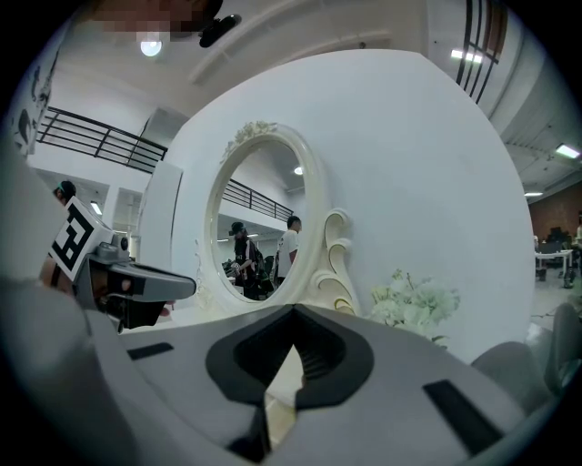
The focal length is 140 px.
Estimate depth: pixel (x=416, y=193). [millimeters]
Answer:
Its depth is about 235 millimeters.
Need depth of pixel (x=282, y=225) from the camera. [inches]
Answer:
15.3 inches from the camera.
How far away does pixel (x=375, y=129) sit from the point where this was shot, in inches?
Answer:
Close to 11.4 inches.
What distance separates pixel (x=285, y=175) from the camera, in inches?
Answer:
The camera is 15.9 inches from pixel (x=285, y=175).
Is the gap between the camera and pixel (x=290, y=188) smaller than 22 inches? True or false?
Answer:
true
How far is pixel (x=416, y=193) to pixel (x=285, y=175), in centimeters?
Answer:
About 35.2 centimeters, straight-line.
